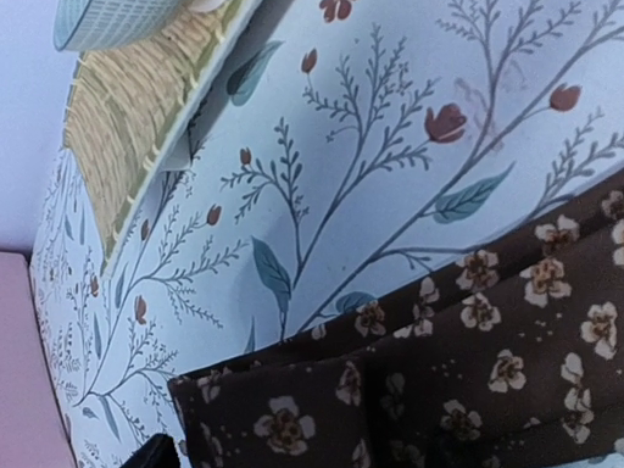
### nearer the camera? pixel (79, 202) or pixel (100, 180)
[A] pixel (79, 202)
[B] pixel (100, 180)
B

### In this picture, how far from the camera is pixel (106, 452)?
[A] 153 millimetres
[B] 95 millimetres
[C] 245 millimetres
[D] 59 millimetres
C

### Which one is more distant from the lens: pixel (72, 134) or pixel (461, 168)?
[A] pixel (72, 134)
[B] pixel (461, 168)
A

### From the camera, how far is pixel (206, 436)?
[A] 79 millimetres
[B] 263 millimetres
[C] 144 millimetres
A

